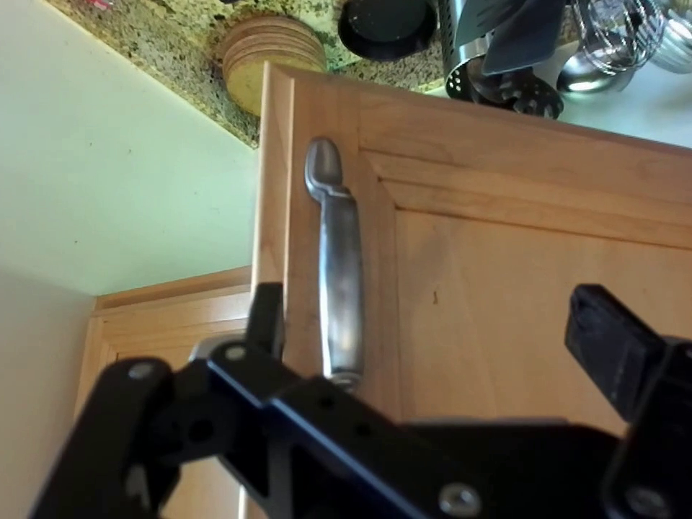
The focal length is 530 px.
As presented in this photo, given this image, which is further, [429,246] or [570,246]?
[570,246]

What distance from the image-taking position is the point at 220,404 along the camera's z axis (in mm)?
111

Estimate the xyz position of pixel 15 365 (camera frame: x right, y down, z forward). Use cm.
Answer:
(-38.5, 12.3, 60.4)

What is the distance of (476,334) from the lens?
0.218 metres

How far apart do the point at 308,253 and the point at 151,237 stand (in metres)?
0.689

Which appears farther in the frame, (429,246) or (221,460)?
(429,246)

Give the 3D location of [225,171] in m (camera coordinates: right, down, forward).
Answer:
(-0.233, -0.171, 1.018)

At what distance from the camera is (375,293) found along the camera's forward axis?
20.3 cm

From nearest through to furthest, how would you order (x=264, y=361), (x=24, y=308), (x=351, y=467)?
(x=351, y=467) → (x=264, y=361) → (x=24, y=308)

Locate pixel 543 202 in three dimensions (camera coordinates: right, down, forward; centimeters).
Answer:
(9.1, -2.7, 24.8)

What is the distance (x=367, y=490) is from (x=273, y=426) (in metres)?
0.024

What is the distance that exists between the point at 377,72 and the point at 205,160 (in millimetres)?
359

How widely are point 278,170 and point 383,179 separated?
0.045 m

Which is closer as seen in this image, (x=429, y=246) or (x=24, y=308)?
(x=429, y=246)

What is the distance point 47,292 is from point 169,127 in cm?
38.0

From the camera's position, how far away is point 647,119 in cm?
74.3

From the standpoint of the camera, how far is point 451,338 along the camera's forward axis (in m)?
0.213

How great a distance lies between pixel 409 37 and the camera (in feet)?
3.085

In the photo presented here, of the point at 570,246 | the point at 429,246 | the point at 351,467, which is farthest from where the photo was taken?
the point at 570,246

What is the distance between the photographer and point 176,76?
931mm

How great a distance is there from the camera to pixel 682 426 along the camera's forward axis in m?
0.088

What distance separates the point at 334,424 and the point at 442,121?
182 millimetres

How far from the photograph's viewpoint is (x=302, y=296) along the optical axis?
18.9 centimetres
